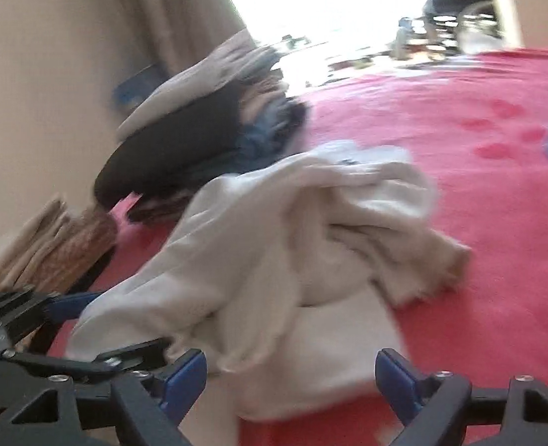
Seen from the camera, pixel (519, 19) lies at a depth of 111.8 cm.
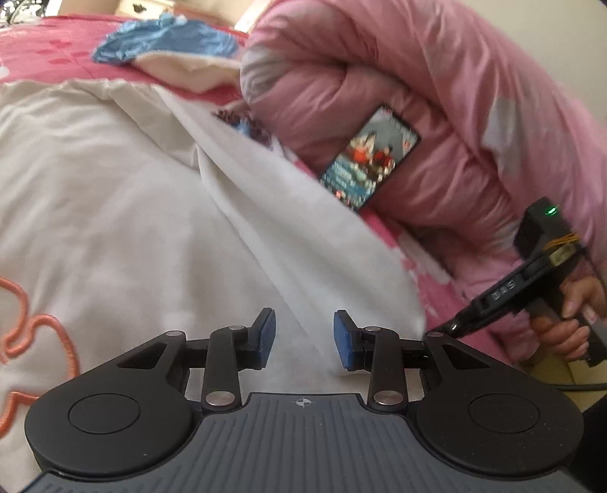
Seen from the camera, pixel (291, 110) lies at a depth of 35.2 cm.
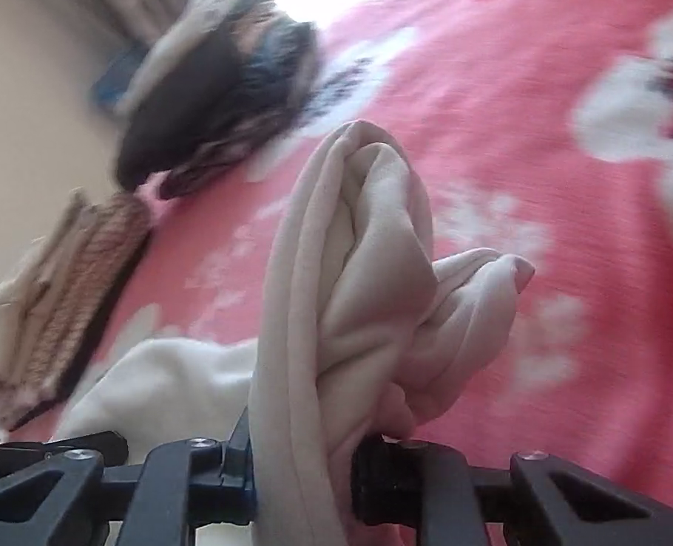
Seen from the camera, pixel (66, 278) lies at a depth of 60.1 cm.
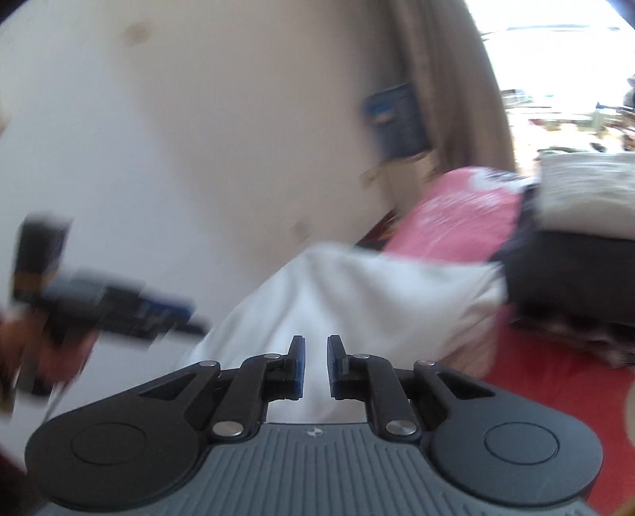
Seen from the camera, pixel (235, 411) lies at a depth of 6.5 cm.
